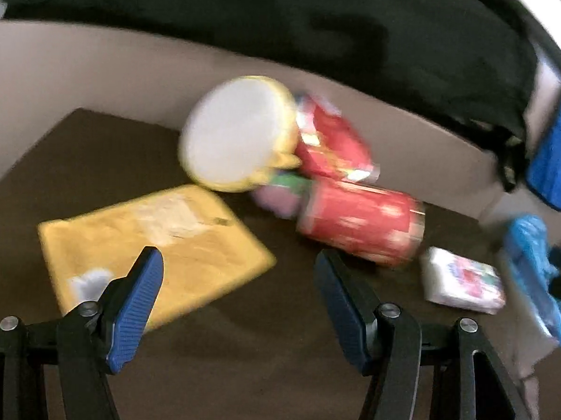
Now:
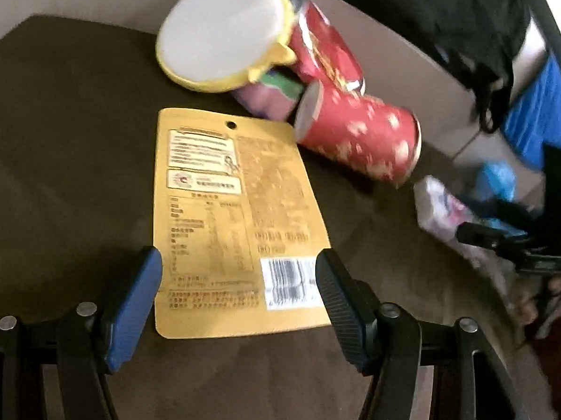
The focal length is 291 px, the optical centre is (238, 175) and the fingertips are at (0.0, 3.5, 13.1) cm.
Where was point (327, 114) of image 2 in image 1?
[326, 211]
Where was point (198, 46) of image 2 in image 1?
[214, 150]
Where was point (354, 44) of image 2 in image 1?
[364, 127]
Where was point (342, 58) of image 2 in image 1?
[349, 148]
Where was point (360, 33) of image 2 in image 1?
[368, 116]
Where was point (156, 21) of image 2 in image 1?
[181, 120]
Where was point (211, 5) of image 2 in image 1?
[223, 110]
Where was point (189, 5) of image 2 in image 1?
[205, 108]
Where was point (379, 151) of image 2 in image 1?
[378, 239]
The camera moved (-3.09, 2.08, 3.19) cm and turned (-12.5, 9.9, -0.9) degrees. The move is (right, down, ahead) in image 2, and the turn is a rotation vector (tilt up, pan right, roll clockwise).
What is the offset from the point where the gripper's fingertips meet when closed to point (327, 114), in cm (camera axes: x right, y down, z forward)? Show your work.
In image 1: (326, 211)
Lens distortion: small
With the camera's turn undone = (326, 211) rotated by (12.5, -9.9, 0.9) degrees = (273, 148)
Parallax in x = 273 - 327 = -54 px
Pixels from centre = 273 - 238 = 35 px
Depth = (focal length * move right - pixels from centre * move ahead) / parallax = (291 * (-3.09) - 35 * 3.19) / (-54) = (-899.19 - 111.65) / (-54) = -1010.84 / (-54) = 18.7 cm
Right of the camera: about 6.0 cm
Down from the camera: about -4.1 cm
Offset = (right, down, depth) - fingertips = (6.0, -4.1, 18.7) - (0.0, 3.5, 13.1) = (6.0, -7.6, 5.6) cm
Would the fingertips close on that exact spot? no
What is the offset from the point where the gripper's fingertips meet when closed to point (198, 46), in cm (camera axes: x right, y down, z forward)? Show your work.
In image 1: (214, 150)
Lens distortion: too large to triangulate
Estimated depth: about 19.8 cm
Right of the camera: about -3.0 cm
Down from the camera: about -9.5 cm
Offset = (right, down, depth) - fingertips = (-3.0, -9.5, 19.8) - (0.0, 3.5, 13.1) = (-3.0, -13.0, 6.7) cm
Would the fingertips close on that exact spot? no
